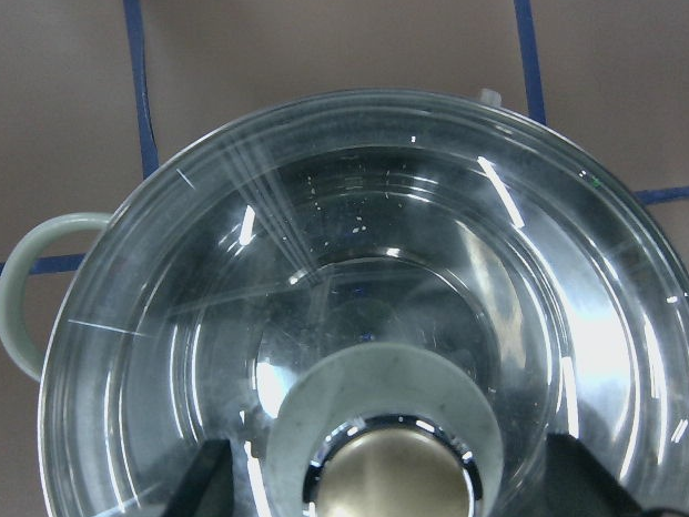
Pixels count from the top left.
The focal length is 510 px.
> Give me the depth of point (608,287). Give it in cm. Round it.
20
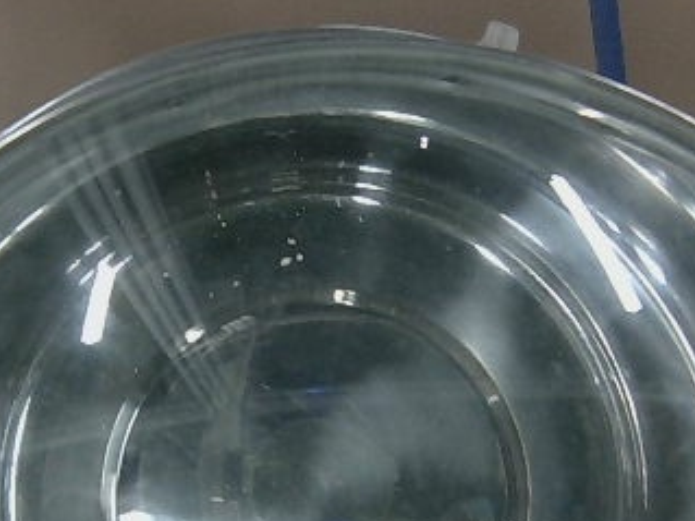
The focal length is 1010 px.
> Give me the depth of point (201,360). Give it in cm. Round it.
27
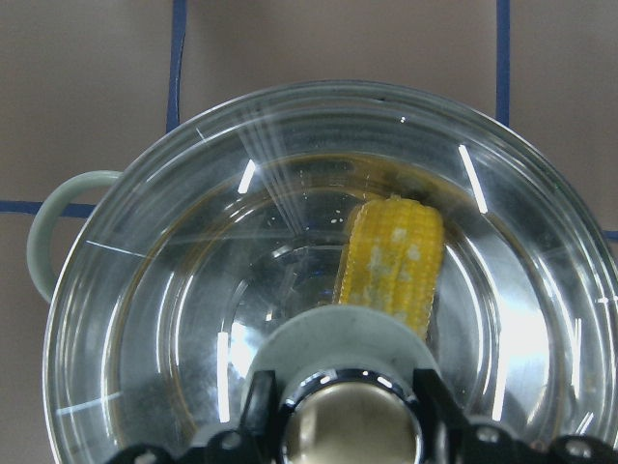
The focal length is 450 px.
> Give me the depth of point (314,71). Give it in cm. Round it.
33
